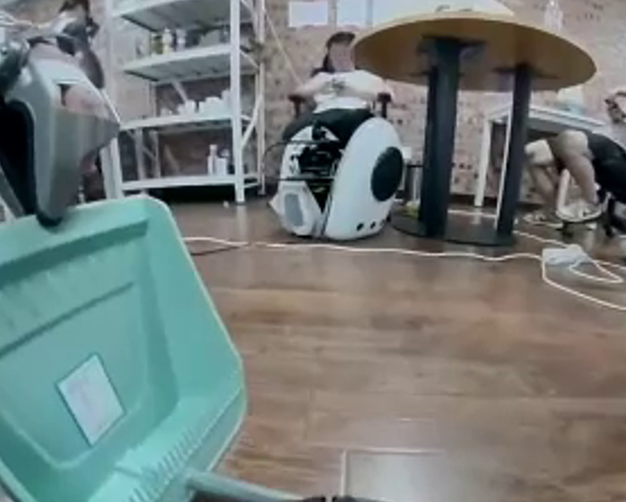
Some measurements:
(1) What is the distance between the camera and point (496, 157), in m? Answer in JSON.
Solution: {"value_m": 2.437}
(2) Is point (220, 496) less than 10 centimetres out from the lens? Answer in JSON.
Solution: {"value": false}
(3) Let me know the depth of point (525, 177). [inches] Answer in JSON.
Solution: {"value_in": 94.8}
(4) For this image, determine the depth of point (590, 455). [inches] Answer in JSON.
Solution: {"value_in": 9.5}
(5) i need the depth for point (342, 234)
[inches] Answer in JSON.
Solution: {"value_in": 42.7}
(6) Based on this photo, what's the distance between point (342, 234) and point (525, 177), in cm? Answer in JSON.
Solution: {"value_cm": 208.5}
